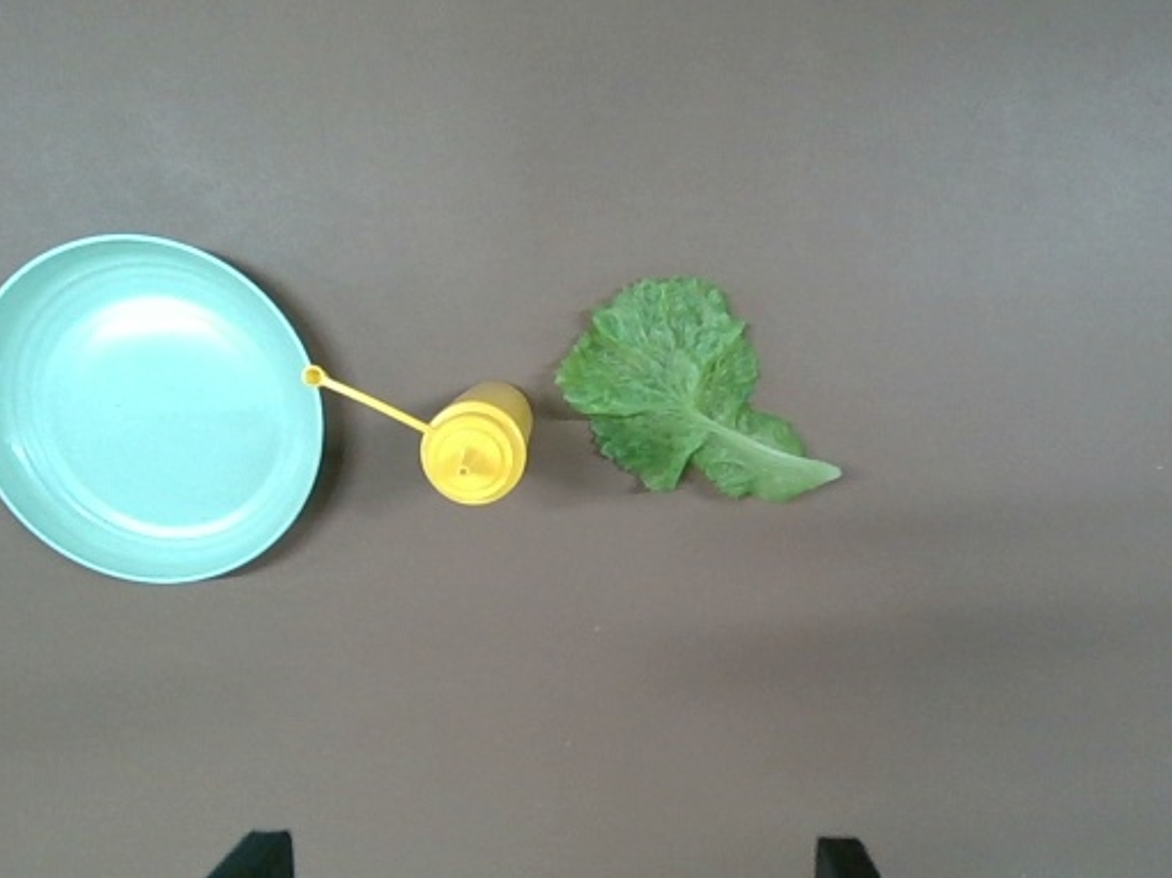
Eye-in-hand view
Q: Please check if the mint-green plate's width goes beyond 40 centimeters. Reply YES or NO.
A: NO.
